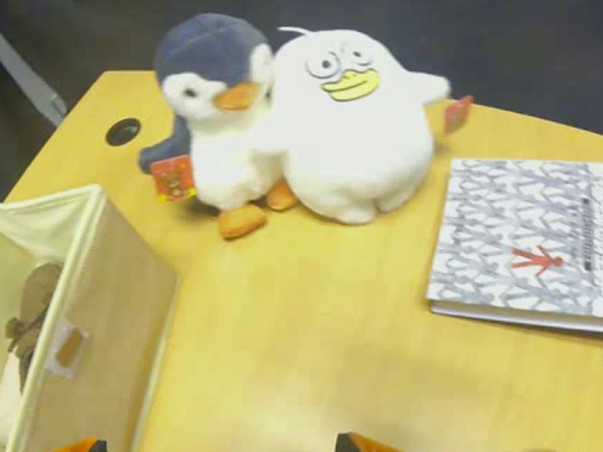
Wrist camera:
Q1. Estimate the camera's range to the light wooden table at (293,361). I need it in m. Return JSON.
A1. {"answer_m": 0.393}

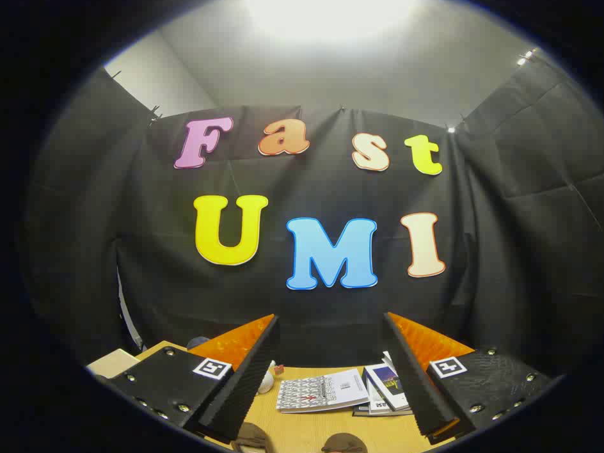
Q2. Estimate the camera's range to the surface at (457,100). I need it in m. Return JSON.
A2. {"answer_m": 1.145}

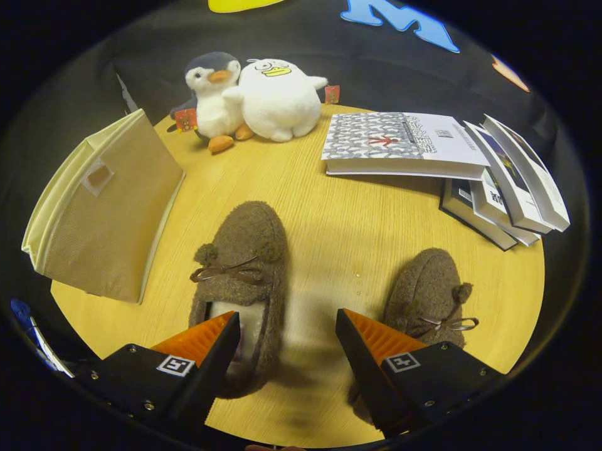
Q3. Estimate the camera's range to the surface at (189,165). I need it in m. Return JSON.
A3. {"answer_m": 0.346}

